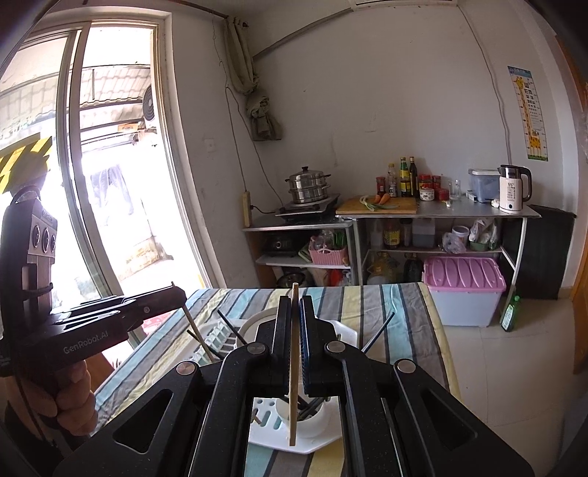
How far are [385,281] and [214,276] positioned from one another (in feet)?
3.670

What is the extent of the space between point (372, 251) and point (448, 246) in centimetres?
52.7

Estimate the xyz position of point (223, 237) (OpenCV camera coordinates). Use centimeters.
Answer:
(-42.7, -5.7, 137.4)

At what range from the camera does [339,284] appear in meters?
1.543

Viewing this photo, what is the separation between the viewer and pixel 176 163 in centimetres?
112.8

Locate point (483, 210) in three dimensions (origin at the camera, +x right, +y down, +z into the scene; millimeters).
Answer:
(998, -188, 854)

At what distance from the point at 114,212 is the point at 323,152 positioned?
237.4cm

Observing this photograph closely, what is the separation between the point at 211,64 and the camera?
3.559ft

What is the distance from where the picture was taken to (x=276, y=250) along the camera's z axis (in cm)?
157.8

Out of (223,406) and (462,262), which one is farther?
(462,262)

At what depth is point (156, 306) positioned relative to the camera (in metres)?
0.141

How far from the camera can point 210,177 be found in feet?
4.105

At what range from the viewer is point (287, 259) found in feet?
5.002

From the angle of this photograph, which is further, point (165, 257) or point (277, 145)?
point (165, 257)

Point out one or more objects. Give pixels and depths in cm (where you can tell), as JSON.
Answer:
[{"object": "glass door", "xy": [110, 184]}, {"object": "cup", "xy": [307, 422], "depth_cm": 22.0}]

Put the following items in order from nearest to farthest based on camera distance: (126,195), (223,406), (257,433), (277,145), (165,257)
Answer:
(223,406) < (257,433) < (277,145) < (126,195) < (165,257)

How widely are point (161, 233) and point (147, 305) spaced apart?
340.7cm

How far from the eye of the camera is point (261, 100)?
1.412 meters
